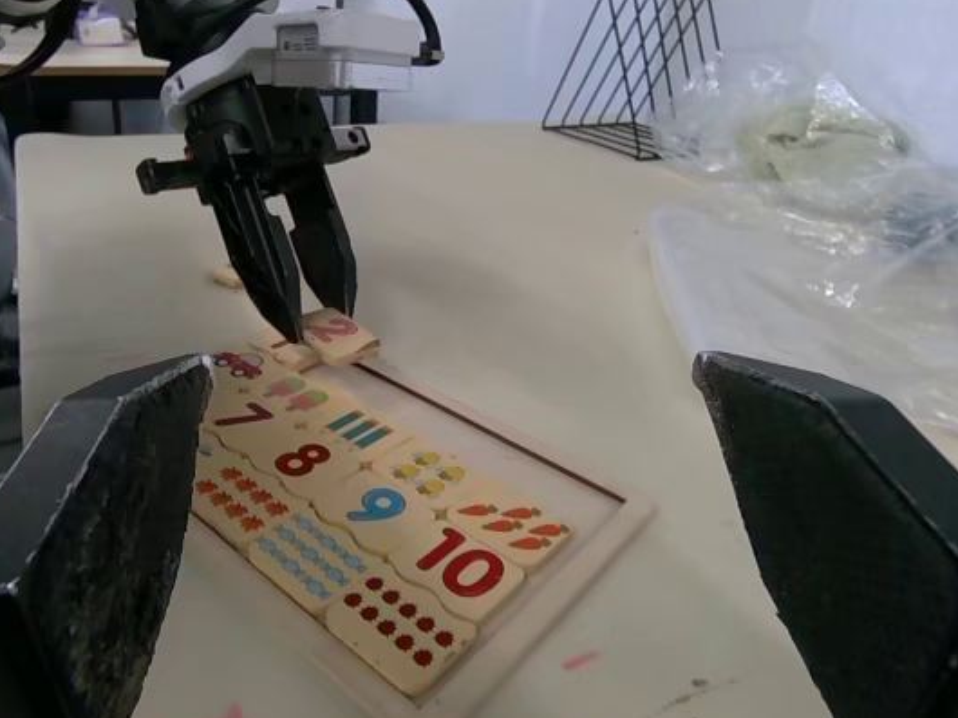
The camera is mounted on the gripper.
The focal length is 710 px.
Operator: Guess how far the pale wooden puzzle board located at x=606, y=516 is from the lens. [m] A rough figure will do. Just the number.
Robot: 0.25
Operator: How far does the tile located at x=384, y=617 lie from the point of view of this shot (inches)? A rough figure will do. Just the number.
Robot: 8
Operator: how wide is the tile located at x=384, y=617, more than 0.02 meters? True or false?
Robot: true
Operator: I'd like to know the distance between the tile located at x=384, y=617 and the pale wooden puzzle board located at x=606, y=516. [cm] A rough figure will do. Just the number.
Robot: 9
